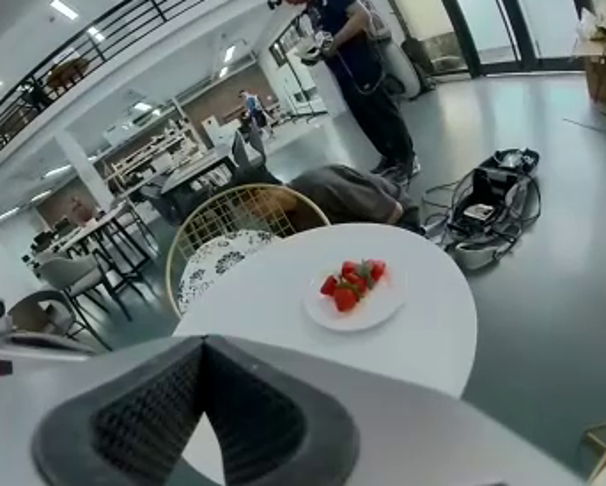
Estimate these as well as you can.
The estimated depth of the spot at [449, 307] from the camera is 0.34 meters.
Comparing the spot at [73, 128] and the spot at [100, 50], the more distant object is the spot at [73, 128].
In this image, the depth of the spot at [4, 43] is roughly 2.00 meters.
The 3D distance between the spot at [172, 25] and the spot at [137, 11] comes to 0.72 meters.
The camera sees the spot at [172, 25] at a depth of 2.98 meters.
The segment joining the spot at [426, 2] and the spot at [73, 128] has a length of 5.91 meters.
The estimated distance from the spot at [449, 307] to the spot at [4, 43] is 6.66 meters.
